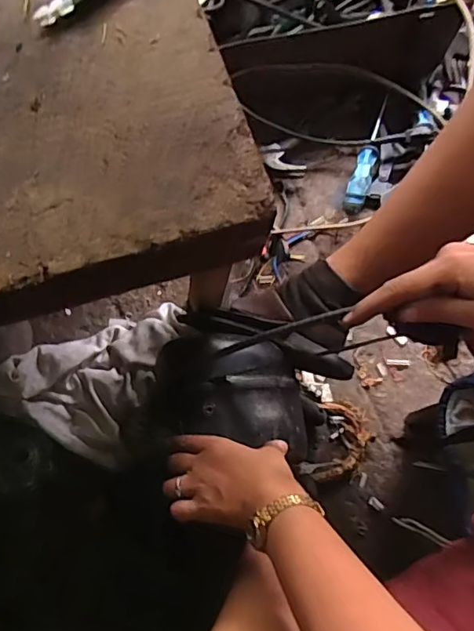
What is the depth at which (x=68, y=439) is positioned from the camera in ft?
2.10

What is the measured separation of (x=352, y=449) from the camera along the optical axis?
0.70m

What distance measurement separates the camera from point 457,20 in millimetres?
815

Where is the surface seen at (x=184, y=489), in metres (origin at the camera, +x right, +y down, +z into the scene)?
(-0.052, 0.170, 0.462)

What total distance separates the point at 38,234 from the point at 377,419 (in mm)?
529

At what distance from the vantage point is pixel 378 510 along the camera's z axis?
681mm

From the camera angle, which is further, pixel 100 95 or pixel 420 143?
pixel 420 143

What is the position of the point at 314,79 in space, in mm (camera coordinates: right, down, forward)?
(109, -354, 827)

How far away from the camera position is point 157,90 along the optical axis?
46.9 centimetres

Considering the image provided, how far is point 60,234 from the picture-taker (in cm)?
41.1

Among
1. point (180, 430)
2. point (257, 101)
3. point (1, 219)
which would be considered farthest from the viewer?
point (257, 101)

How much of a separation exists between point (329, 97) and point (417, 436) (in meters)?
0.55

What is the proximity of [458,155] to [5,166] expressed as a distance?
1.391 ft

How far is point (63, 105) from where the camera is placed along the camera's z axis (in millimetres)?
451

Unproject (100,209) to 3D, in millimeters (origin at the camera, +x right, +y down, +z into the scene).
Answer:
(-118, -89, 424)

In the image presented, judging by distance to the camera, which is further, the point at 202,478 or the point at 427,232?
the point at 427,232

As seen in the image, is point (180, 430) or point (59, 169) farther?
point (180, 430)

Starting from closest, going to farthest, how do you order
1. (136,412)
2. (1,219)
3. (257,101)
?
1. (1,219)
2. (136,412)
3. (257,101)

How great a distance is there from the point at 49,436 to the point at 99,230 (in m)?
0.34

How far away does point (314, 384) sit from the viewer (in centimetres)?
72.7

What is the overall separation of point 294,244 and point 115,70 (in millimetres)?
412

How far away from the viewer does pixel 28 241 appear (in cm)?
40.5

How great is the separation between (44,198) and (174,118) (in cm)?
13.7
